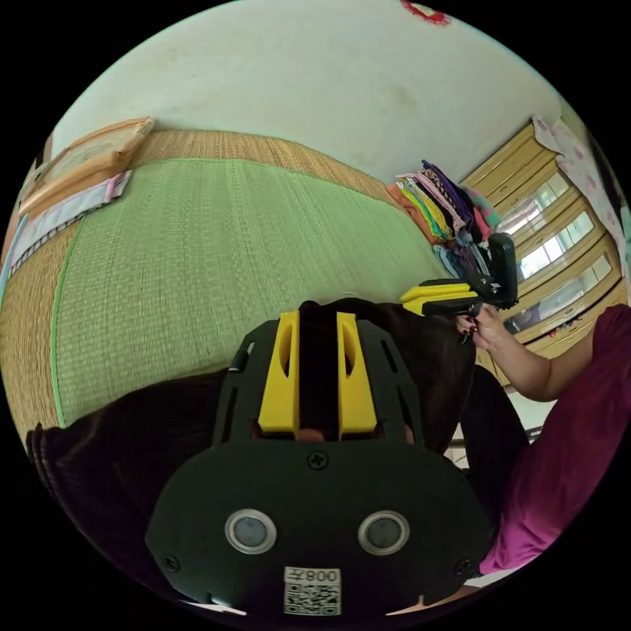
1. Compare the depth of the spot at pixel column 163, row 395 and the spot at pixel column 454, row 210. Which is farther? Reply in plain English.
My answer is the spot at pixel column 454, row 210.
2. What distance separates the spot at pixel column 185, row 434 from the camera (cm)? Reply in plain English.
Close to 19.7 cm.
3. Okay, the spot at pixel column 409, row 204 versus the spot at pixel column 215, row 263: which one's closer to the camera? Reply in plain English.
The spot at pixel column 215, row 263 is closest.
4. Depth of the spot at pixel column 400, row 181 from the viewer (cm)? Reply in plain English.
About 134.9 cm from the camera.
